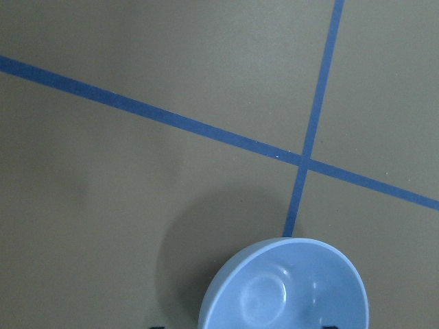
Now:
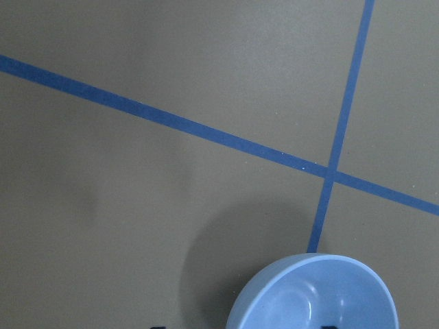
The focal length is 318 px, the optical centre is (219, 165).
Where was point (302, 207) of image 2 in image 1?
[277, 194]
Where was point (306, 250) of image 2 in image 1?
[281, 235]
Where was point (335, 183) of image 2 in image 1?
[308, 171]
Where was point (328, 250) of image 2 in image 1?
[303, 235]
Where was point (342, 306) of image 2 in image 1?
[315, 289]
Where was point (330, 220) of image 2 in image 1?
[305, 207]
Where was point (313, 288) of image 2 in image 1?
[286, 272]
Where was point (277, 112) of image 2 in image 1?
[250, 102]
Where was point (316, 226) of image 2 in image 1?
[291, 213]
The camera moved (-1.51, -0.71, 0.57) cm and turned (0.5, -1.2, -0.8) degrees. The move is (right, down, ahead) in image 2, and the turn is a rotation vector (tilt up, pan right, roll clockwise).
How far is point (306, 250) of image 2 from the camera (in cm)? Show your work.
In image 1: (281, 235)
Lens distortion: small
Without the rotation = (281, 235) rotated by (-0.5, 1.2, 0.8) degrees = (287, 239)
Parallax in x = 287 - 306 = -19 px
Pixels from centre = 287 - 219 = 68 px
Depth = (focal length × move right - pixels from centre × move ahead) / parallax = (318 × (-1.51) - 68 × 0.57) / (-19) = (-480.18 - 38.76) / (-19) = -518.94 / (-19) = 27.3 cm
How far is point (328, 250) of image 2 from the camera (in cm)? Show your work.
In image 1: (303, 235)
Lens distortion: small
Without the rotation = (303, 235) rotated by (-0.5, 1.2, 0.8) degrees = (309, 240)
Parallax in x = 309 - 328 = -19 px
Pixels from centre = 309 - 219 = 90 px
Depth = (focal length × move right - pixels from centre × move ahead) / parallax = (318 × (-1.51) - 90 × 0.57) / (-19) = (-480.18 - 51.3) / (-19) = -531.48 / (-19) = 28.0 cm
